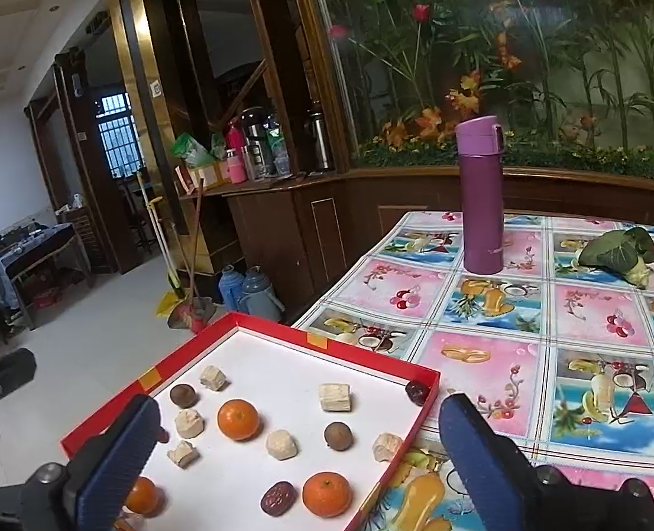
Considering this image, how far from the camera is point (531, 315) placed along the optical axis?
39.3cm

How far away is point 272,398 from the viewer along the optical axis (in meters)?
0.33

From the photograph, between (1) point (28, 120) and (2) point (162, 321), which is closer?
(2) point (162, 321)

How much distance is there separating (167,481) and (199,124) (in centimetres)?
222.2

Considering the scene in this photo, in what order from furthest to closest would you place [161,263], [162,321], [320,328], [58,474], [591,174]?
[161,263]
[162,321]
[591,174]
[320,328]
[58,474]

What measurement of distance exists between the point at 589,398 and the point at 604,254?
0.934 ft

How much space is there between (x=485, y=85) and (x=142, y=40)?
6.247 feet

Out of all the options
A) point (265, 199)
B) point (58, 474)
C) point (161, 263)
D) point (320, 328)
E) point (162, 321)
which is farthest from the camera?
point (161, 263)

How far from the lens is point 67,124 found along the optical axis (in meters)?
2.82

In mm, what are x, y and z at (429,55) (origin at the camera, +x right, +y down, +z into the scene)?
(414, -835, 1232)

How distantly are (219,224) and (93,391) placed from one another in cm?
127.0

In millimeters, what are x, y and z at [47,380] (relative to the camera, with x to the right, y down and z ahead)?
(-1817, 714, 1765)

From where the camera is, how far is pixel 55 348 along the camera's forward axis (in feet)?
7.05

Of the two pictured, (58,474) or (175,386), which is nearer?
(58,474)

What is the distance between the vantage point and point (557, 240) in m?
0.53

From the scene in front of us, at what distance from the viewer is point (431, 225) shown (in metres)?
0.69

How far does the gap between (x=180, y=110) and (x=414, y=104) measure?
138.0 cm

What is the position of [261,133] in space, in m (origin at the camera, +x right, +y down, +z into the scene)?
(-0.336, -0.712, 1.834)

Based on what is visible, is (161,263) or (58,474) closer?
(58,474)

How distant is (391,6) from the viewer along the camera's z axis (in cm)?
119.3

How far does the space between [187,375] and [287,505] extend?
0.21m

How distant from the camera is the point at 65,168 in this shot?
12.208 feet

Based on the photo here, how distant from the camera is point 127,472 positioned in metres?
0.07
